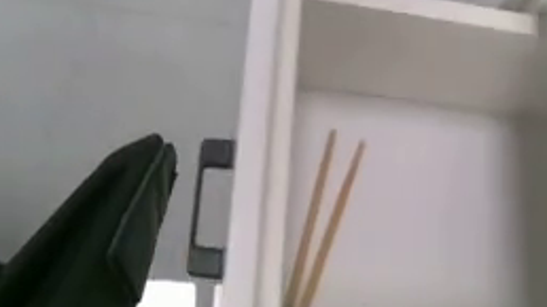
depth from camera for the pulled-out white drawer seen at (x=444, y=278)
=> I'd say 54.8 centimeters.
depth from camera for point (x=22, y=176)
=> I'd say 94.0 centimeters.
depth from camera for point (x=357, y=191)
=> I'd say 57.2 centimeters.
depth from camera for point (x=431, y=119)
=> I'd say 59.4 centimeters.
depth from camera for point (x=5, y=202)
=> I'd say 92.9 centimeters.
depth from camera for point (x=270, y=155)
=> I'd say 40.8 centimeters.
